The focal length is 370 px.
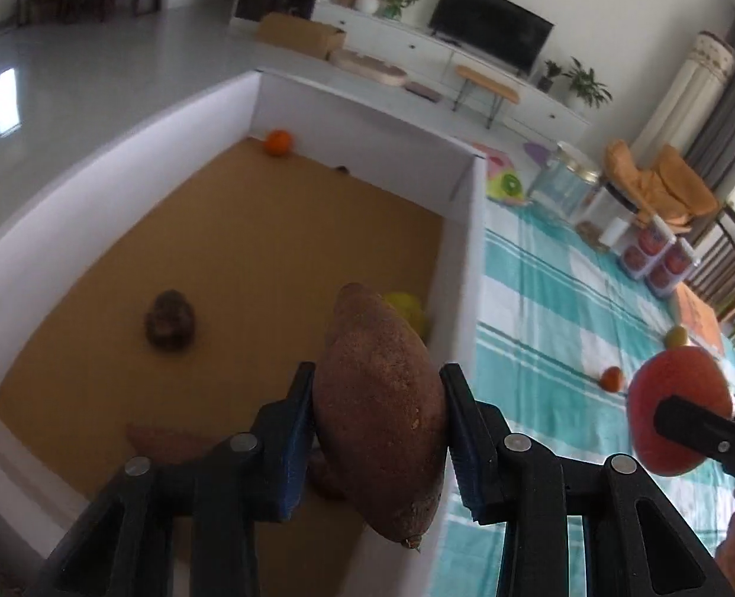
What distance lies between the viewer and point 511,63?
2.209m

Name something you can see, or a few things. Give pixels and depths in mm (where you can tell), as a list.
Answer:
- white box (464, 219)
- dark brown fruit (170, 325): 236 mm
- green-yellow fruit (676, 336): 449 mm
- yellow fruit (407, 310)
- brown sweet potato (381, 408): 91 mm

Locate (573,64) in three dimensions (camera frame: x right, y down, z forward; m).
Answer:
(1.571, -1.764, 2.034)

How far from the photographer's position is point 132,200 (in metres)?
0.276

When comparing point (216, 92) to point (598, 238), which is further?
point (598, 238)

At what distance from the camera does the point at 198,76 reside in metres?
1.664

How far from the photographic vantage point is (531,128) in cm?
238.1

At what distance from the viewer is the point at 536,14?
1878 mm

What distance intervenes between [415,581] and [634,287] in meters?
0.657

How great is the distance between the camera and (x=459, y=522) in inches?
9.23

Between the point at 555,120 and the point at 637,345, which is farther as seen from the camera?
the point at 555,120

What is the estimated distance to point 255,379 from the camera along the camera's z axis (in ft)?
0.840

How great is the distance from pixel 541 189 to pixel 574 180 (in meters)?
0.061

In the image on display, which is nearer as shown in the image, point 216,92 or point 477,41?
point 216,92

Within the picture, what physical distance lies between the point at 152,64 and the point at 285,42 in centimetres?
104.0

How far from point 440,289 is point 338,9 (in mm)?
2923

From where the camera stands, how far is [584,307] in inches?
17.64

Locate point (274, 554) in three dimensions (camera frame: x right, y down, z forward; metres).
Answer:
(-0.059, 0.162, 0.184)
